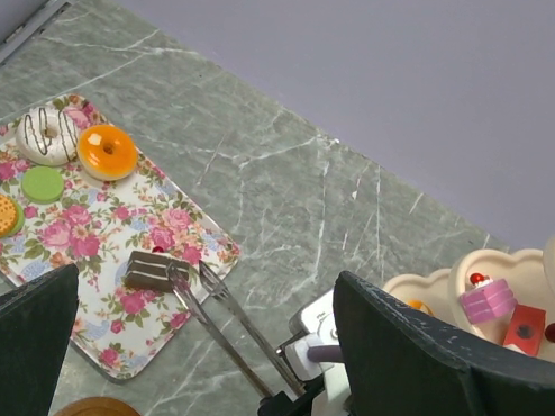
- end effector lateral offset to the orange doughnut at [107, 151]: 13.3 centimetres left
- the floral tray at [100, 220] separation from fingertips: 37.3 centimetres
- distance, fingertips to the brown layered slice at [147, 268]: 33.2 centimetres
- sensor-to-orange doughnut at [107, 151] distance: 51.6 centimetres
